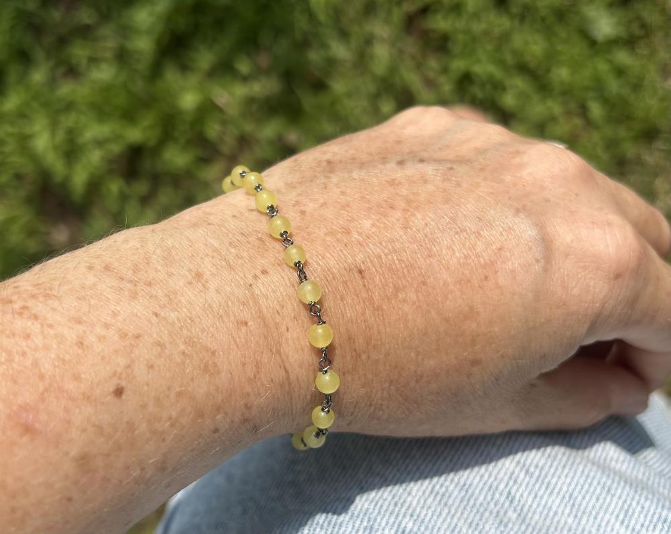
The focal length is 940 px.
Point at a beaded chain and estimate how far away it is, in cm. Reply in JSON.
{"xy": [306, 296], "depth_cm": 20.7}
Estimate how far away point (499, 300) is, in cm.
21.3
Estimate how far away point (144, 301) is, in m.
0.198
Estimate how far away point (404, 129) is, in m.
0.256
